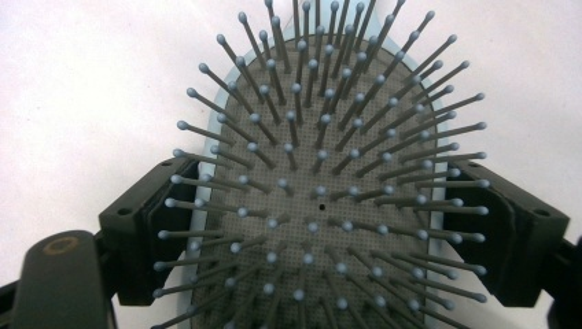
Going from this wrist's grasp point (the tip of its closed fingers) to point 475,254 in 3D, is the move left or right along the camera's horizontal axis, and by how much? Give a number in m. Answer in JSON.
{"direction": "right", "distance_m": 0.038}

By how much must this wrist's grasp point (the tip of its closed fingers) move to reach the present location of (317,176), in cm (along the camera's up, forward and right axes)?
(0.3, -3.1, -0.1)

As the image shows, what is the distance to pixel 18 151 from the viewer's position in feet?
0.34

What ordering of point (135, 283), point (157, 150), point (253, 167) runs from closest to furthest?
point (135, 283) < point (253, 167) < point (157, 150)

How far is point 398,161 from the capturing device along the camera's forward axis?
0.08 m

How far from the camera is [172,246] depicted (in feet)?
0.23

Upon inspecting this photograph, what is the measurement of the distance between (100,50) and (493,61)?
0.473ft

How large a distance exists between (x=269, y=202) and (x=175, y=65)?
6.6cm

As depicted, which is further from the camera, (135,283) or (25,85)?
(25,85)

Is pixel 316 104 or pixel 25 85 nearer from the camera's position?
pixel 316 104

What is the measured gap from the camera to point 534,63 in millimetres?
107

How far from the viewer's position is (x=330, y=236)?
0.258 feet

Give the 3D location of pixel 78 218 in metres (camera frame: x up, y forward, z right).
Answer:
(-0.018, 0.100, -0.071)

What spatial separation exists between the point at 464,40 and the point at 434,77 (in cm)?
2.0

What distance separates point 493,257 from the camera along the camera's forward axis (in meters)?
0.07

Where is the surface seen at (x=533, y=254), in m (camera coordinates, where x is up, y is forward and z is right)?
(-0.019, 0.061, 0.050)

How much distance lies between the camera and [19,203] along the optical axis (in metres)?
0.10

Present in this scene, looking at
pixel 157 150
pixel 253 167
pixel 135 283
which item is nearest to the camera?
pixel 135 283

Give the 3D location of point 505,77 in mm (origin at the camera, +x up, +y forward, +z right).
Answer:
(31, 107, 77)

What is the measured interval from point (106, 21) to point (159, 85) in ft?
0.11

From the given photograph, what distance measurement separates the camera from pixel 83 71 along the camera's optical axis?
0.11 metres

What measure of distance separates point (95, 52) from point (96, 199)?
0.05 meters

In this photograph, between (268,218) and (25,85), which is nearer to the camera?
(268,218)

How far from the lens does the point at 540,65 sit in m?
0.11

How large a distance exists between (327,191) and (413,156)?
25mm

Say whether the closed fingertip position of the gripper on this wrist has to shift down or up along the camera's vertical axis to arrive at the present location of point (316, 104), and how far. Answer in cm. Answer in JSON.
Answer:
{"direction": "up", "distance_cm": 2.3}

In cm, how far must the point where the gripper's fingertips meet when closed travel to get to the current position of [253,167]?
3.6
